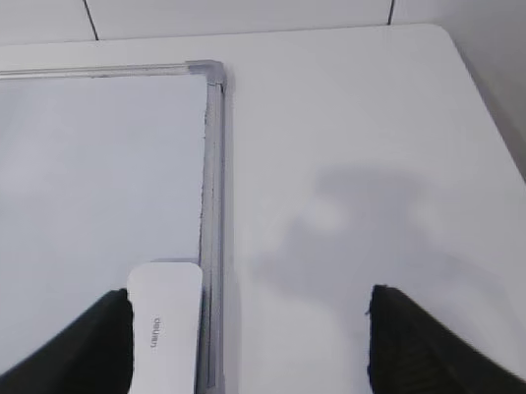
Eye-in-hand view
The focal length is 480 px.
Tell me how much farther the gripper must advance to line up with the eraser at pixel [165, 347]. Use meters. Approximately 0.187m.
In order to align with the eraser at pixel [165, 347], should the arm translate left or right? I'm going with left.
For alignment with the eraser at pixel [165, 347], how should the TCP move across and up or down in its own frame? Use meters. Shift 0.060m left and 0.162m down.
